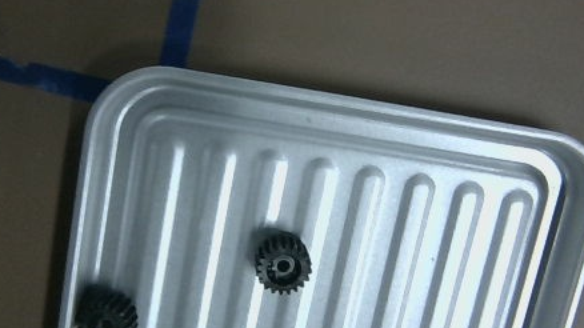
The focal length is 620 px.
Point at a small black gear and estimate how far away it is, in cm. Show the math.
Position in the image: (282, 260)
Edges: (284, 232), (284, 292)
Size in the image = 292 - 232 = 60 px
True size ~ 2.3 cm
Distance = focal length * true size / size in the image = 620 * 2.3 / 60 = 23.8 cm
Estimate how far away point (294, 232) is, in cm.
24.6
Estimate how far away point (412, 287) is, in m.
0.25
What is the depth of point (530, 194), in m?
0.25
